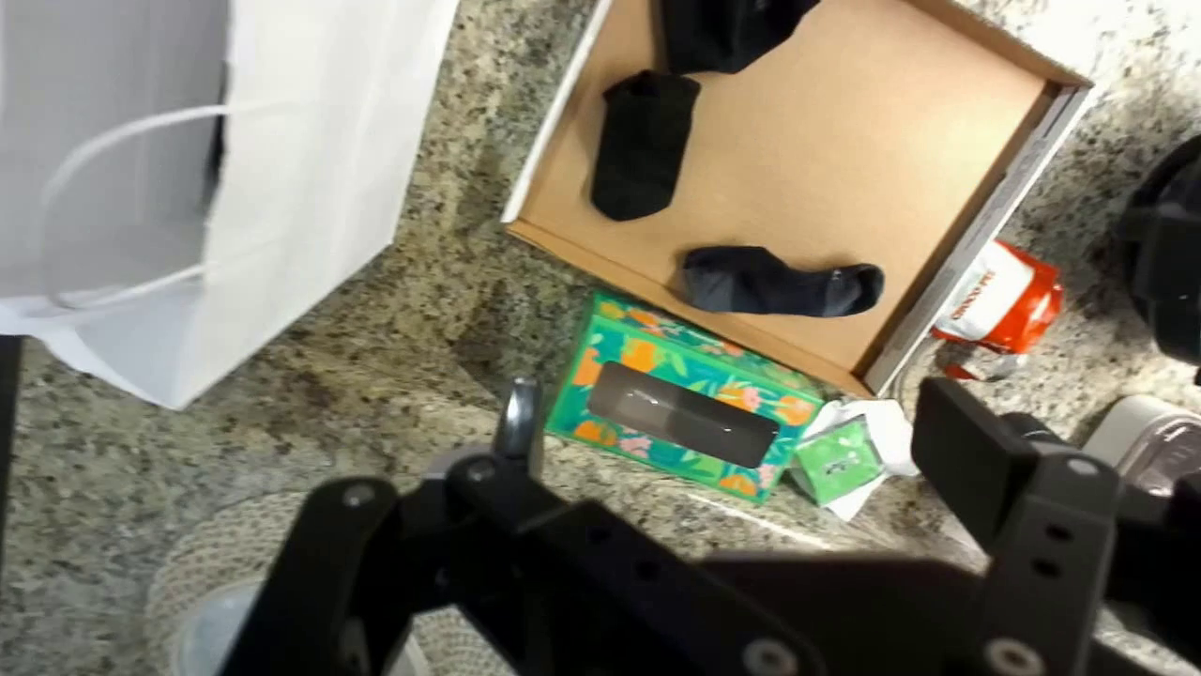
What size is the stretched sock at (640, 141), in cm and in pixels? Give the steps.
True size ~ 12.9 cm
Edge pixels: (623, 220), (656, 73)
Apparent size = sqrt((656 - 623)**2 + (220 - 73)**2) = 151 px
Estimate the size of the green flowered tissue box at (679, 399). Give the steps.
True size ~ 22.4 cm
Edge pixels: (574, 360), (798, 444)
Apparent size = sqrt((798 - 574)**2 + (444 - 360)**2) = 239 px
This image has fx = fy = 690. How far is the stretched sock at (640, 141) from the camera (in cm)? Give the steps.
Depth = focal length * true size / apparent size = 690 * 12.9 / 151 = 58.9 cm
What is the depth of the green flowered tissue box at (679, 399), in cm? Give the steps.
Depth = focal length * true size / apparent size = 690 * 22.4 / 239 = 64.7 cm
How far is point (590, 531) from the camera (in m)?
0.093
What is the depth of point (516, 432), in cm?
13.1
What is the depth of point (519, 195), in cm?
61.4
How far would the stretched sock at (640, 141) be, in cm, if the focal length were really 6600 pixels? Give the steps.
Depth = focal length * true size / apparent size = 6600 * 12.9 / 151 = 563.8 cm
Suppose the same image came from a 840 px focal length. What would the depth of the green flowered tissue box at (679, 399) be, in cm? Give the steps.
Depth = focal length * true size / apparent size = 840 * 22.4 / 239 = 78.7 cm
